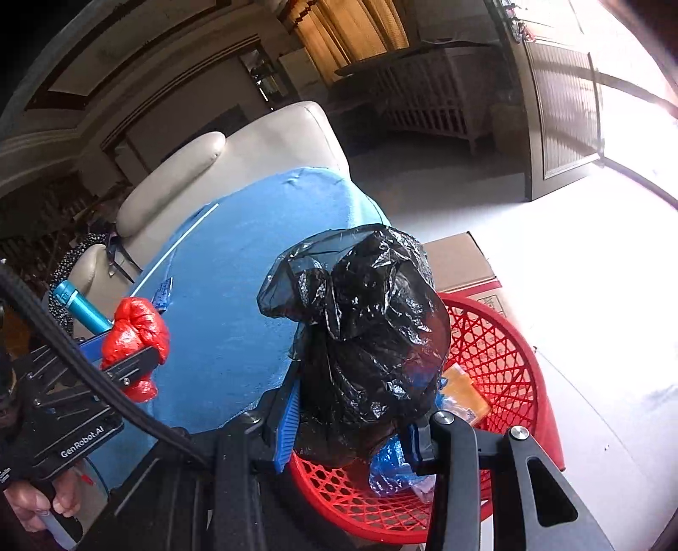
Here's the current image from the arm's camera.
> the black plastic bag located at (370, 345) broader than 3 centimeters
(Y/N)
Y
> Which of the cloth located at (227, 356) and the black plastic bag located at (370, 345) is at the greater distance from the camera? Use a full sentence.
As for the cloth located at (227, 356) and the black plastic bag located at (370, 345), the farther away is the cloth.
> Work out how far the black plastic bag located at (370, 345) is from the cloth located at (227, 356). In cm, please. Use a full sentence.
The cloth located at (227, 356) lies at a distance from the black plastic bag located at (370, 345) of about 20.9 centimeters.
